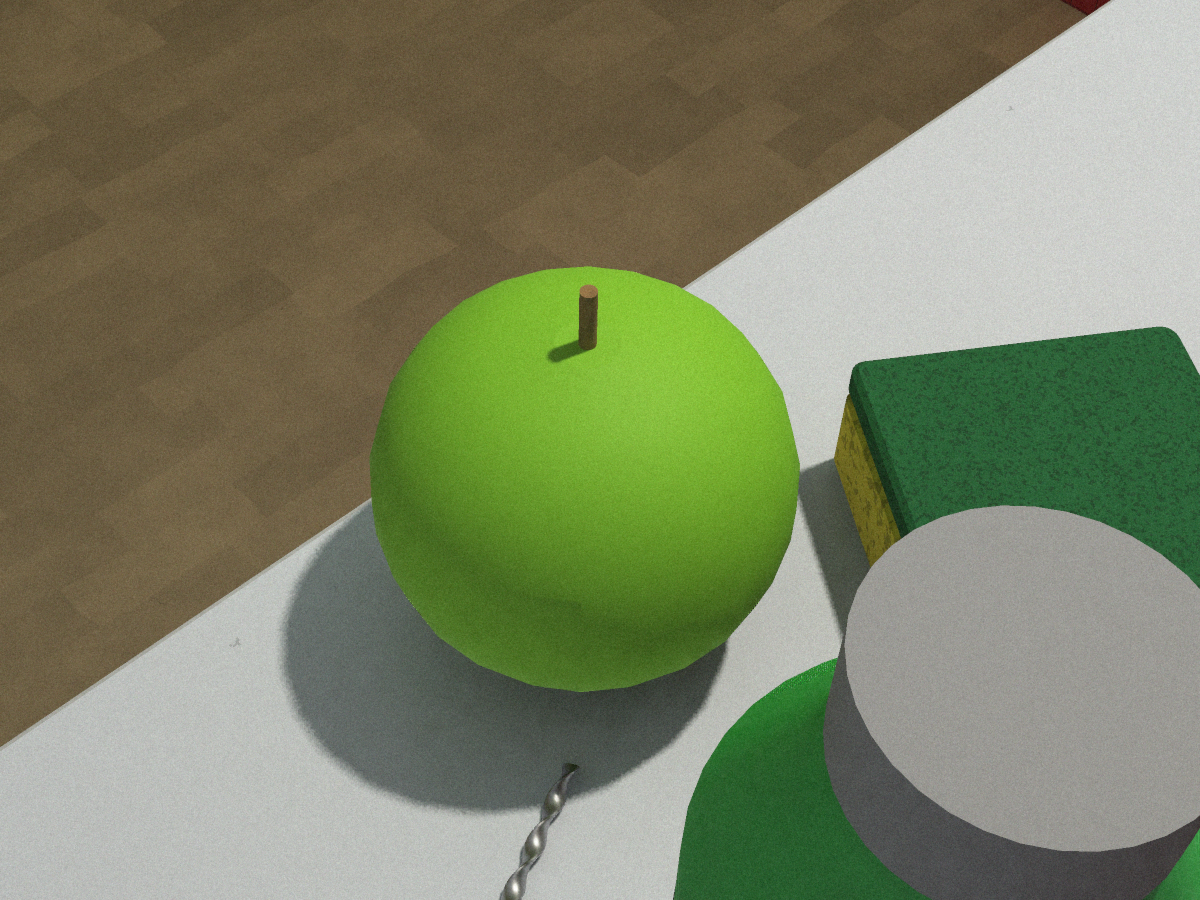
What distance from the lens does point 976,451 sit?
0.856ft

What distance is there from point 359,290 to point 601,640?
55.04 inches

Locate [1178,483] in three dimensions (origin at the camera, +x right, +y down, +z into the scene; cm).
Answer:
(9.0, 0.5, 25.8)

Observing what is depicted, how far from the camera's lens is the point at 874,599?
127 mm

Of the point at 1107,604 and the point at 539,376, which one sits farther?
the point at 539,376

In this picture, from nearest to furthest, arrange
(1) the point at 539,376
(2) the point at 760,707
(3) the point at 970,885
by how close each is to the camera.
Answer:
(3) the point at 970,885 → (2) the point at 760,707 → (1) the point at 539,376

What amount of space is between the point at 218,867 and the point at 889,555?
0.146 meters

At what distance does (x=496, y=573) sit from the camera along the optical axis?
0.224 meters

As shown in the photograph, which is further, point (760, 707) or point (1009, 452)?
point (1009, 452)

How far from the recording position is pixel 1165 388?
0.270 metres

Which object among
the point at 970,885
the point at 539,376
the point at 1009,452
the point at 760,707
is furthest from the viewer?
the point at 1009,452

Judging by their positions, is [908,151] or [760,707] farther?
[908,151]

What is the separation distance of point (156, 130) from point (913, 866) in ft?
5.651

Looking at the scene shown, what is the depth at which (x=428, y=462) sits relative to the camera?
227 mm

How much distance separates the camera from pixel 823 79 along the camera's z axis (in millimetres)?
1812

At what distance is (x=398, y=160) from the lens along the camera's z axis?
67.47 inches

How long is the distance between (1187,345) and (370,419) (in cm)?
122.3

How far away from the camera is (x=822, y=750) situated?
0.137 meters

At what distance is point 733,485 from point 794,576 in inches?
2.13

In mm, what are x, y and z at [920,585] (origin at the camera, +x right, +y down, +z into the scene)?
(25, 10, 128)

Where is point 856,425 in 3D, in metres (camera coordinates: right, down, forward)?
(0.042, -0.004, 0.274)

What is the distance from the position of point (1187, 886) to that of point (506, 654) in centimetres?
11.6

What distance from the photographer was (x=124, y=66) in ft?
5.909
